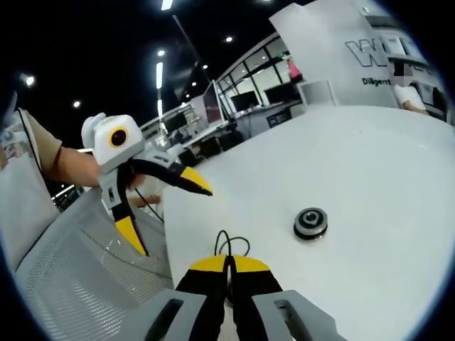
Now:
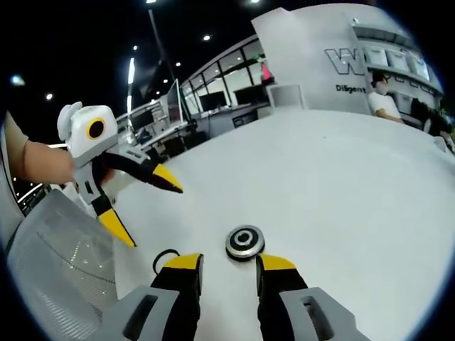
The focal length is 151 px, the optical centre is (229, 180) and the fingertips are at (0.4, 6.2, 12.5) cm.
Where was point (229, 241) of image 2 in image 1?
[298, 220]
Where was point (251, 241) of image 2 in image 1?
[317, 221]
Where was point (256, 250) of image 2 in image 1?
[321, 229]
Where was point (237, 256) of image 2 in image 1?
[306, 234]
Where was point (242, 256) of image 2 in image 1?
[311, 233]
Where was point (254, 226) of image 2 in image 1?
[318, 208]
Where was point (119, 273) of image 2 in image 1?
[174, 264]
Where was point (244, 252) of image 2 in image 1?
[312, 230]
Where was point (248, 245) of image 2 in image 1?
[315, 224]
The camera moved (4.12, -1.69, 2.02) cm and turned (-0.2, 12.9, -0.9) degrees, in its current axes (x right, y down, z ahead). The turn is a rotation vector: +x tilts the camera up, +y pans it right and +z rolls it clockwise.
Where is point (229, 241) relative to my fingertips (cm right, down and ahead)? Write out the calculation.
Match in image 1: (298, 220)
Lens distortion: too large to triangulate
Depth ≈ 15.4 cm
Right of the camera ≈ 0.0 cm
Down from the camera ≈ 6.6 cm
Offset = (right, down, depth) - fingertips = (0.0, 6.6, 15.4) - (0.4, 6.2, 12.5) = (-0.4, 0.4, 2.9) cm
Would the fingertips close on that exact spot? no
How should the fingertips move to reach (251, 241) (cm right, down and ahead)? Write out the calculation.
Match in image 1: (317, 221)
Lens distortion: too large to triangulate
Depth ≈ 14.3 cm
Right of the camera ≈ 2.2 cm
Down from the camera ≈ 6.3 cm
Offset = (right, down, depth) - fingertips = (2.2, 6.3, 14.3) - (0.4, 6.2, 12.5) = (1.8, 0.1, 1.8) cm
Would the fingertips close on that exact spot? no
